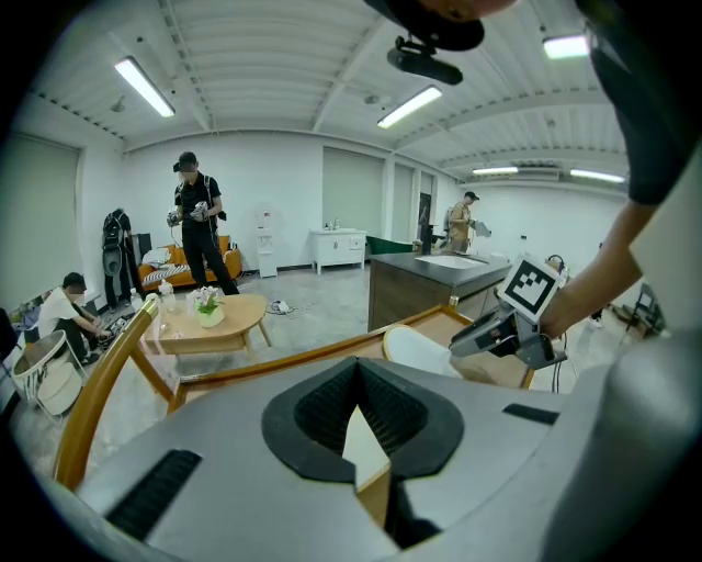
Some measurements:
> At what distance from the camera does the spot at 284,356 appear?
~110.0 cm
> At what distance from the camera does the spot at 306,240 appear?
~311.6 cm
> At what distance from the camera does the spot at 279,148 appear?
~237.6 cm
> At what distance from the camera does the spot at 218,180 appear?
~209.0 cm
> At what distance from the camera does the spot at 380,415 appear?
~8.1 cm
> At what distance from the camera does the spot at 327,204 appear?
~316.2 cm
